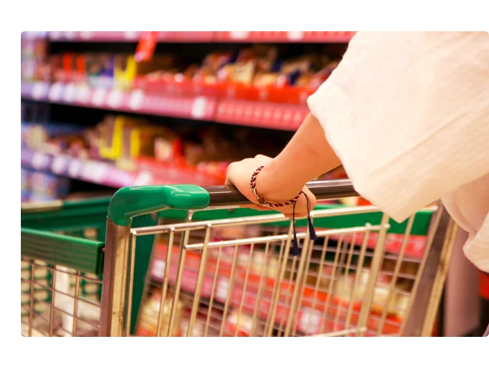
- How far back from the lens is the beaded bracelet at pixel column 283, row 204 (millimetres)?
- Approx. 1181 mm.
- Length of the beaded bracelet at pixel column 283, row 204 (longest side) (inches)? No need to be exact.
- Approx. 5 in.
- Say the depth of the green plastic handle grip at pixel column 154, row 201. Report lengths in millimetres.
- Approx. 1156 mm.
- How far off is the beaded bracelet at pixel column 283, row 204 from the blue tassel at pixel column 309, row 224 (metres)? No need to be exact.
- Approx. 0.05 m.
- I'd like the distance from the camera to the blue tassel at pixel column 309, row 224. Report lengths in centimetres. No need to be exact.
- Approx. 119 cm.
